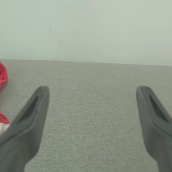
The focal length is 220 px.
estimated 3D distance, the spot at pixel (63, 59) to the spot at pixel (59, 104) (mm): 319
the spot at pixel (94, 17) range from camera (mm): 601
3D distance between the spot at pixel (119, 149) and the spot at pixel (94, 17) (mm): 418
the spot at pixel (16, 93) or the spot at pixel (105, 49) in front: spot at pixel (16, 93)
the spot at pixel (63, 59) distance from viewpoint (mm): 641
